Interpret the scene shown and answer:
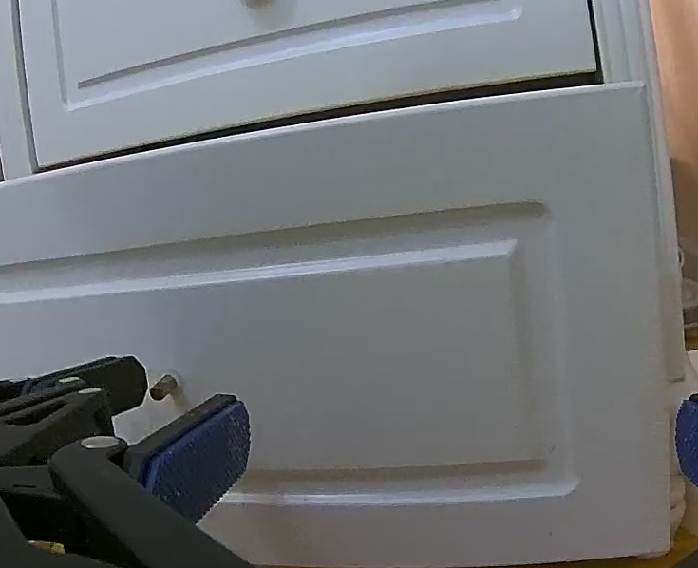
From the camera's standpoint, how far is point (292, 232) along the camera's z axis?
23.9 centimetres

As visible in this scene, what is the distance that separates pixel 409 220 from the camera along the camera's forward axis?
0.746 feet

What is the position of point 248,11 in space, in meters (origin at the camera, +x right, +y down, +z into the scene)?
(-0.068, -0.168, 0.413)

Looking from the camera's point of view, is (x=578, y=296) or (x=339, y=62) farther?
(x=339, y=62)

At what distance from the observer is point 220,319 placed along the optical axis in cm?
25.6

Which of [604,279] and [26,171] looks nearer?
[604,279]

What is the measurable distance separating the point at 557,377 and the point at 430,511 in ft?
0.24

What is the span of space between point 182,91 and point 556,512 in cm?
34.0

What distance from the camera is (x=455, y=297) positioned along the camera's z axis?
0.23 m

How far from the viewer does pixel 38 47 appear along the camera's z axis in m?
0.46

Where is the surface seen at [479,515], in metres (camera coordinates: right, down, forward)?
(0.047, 0.089, 0.252)

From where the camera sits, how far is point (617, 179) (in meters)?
0.21

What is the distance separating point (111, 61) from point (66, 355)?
25.0cm

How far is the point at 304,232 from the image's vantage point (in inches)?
9.37

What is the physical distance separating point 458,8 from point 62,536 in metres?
0.37

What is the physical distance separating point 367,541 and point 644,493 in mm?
110

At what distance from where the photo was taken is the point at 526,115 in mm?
207

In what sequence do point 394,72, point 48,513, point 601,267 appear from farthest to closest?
point 394,72
point 601,267
point 48,513

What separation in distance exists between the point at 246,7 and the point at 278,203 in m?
0.23

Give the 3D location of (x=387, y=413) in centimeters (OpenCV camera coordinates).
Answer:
(1.3, 4.7, 25.0)

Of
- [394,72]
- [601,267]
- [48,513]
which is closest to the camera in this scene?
[48,513]

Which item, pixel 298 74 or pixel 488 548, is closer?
pixel 488 548

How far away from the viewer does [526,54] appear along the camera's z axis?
1.235 feet
